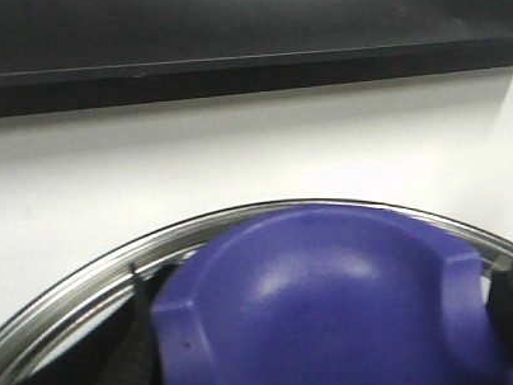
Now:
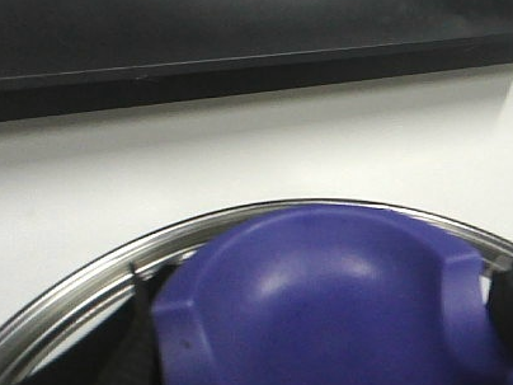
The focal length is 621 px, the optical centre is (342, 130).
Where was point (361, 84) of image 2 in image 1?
[359, 85]
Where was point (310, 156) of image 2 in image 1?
[307, 157]
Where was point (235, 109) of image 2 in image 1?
[233, 109]
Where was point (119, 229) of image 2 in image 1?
[116, 227]
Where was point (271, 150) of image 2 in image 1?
[268, 150]
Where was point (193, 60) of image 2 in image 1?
[191, 59]
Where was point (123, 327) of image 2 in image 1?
on the gripper
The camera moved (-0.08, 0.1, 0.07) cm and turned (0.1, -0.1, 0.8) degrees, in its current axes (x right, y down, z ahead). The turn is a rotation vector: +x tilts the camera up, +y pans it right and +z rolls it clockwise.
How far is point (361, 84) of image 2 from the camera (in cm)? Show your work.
In image 1: (359, 85)
Lens distortion: small
Without the rotation = (359, 85) rotated by (-0.1, 0.1, -0.8) degrees = (359, 86)
Parallax in x = 359 - 361 = -2 px, too small to triangulate
Estimated depth: about 46.1 cm
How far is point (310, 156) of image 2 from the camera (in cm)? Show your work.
In image 1: (307, 157)
Lens distortion: small
Without the rotation = (307, 157) rotated by (-0.1, 0.1, -0.8) degrees = (308, 159)
Parallax in y = 159 - 156 = 3 px, too small to triangulate
Estimated depth: about 45.8 cm
